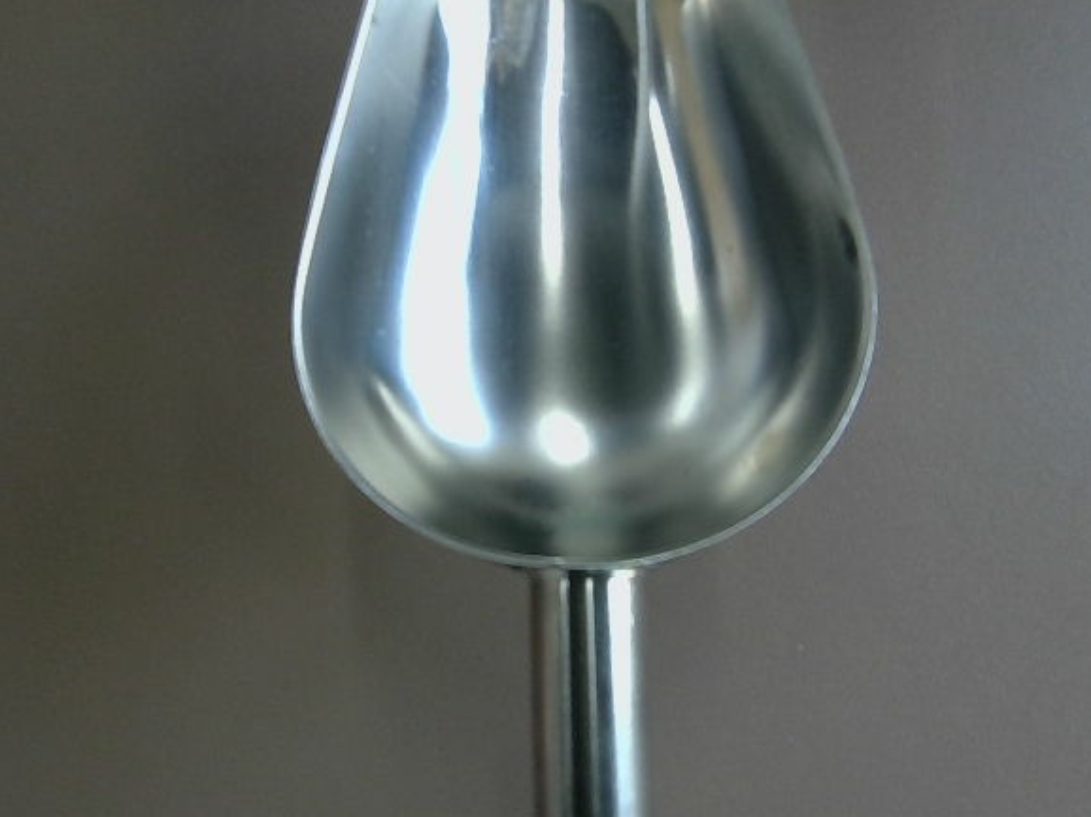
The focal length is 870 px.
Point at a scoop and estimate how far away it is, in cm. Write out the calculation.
Location: (582, 334)
Edge pixels: (319, 430), (840, 430)
Span in the image = 840 - 319 = 521 px
Real span: about 10.0 cm
Depth = focal length * real span / span in the image = 870 * 10.0 / 521 = 16.7 cm
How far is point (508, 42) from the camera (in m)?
0.175
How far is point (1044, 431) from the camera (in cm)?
23.2
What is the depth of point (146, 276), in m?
0.229
